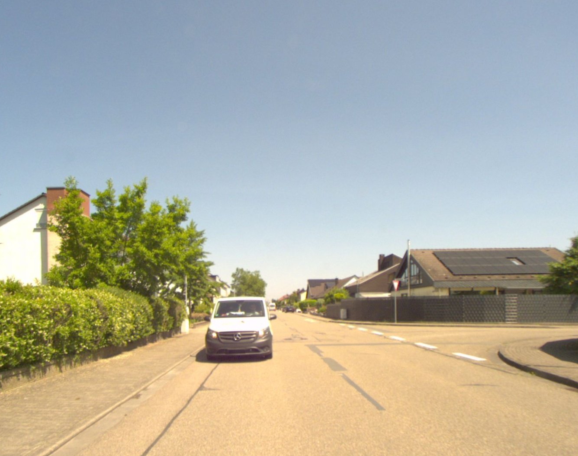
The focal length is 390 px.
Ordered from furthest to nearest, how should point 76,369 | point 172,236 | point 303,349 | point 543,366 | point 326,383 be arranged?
point 172,236
point 303,349
point 543,366
point 76,369
point 326,383

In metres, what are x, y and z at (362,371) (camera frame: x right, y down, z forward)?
(1.80, 3.54, 9.40)

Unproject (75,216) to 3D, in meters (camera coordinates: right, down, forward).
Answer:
(-8.04, -0.42, 14.59)

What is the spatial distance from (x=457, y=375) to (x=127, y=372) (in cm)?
798

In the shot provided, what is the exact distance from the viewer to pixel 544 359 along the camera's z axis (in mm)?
10817

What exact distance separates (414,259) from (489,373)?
97.9 ft

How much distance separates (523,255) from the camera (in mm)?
38819

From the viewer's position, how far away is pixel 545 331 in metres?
22.2

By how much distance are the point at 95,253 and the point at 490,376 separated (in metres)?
12.5

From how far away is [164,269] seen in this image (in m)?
14.5

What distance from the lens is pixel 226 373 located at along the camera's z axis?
9223mm

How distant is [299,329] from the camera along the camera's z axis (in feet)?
82.8

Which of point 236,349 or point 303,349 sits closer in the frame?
point 236,349

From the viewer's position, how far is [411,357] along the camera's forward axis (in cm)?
1201

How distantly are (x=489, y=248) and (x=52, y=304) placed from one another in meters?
40.7

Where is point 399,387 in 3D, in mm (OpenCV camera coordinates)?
(2192, 3172, 7574)

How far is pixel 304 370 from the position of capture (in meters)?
9.58

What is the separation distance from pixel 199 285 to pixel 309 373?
2630 cm

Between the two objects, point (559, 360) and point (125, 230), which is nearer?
point (559, 360)

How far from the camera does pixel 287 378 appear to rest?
8589mm

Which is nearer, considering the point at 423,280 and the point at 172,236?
the point at 172,236

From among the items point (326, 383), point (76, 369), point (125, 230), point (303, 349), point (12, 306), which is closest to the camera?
point (12, 306)

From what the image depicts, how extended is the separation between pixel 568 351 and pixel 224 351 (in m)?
10.4
